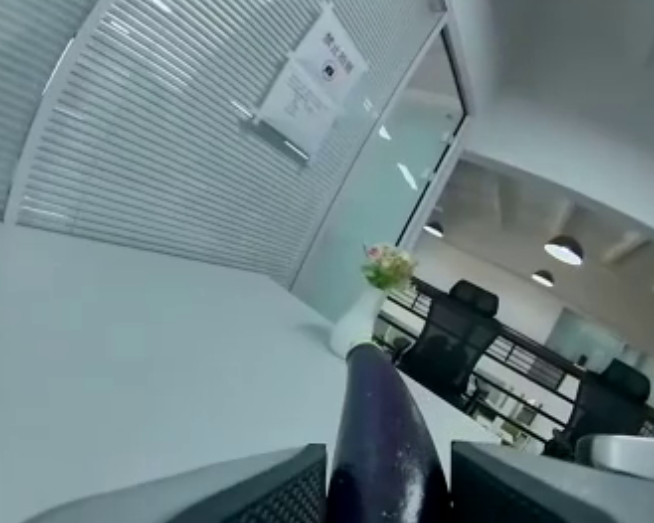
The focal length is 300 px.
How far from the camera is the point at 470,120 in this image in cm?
215.6

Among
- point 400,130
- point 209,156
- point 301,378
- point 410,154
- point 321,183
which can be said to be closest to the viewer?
point 301,378

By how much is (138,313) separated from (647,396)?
241.0 centimetres

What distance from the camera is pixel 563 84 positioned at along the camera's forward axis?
1.90 metres

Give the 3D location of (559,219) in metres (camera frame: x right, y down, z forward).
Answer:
(3.548, -0.760, 3.789)

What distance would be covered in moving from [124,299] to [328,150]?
99.4 cm

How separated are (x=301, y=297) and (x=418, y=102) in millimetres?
1329

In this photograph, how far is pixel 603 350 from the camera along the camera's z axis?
3327mm

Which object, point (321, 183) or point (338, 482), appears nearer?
point (338, 482)

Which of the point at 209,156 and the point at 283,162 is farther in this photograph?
the point at 283,162

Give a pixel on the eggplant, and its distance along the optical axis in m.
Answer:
(384, 480), 0.081 m

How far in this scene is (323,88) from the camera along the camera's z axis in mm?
1108

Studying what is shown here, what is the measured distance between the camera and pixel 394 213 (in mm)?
2071

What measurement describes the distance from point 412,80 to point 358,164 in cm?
60.6

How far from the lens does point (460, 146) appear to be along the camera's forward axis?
220.9 cm

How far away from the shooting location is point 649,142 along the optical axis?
1.44 m

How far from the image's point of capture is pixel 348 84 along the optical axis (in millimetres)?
1179

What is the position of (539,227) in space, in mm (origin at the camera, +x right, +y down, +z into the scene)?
(3289, -623, 3971)
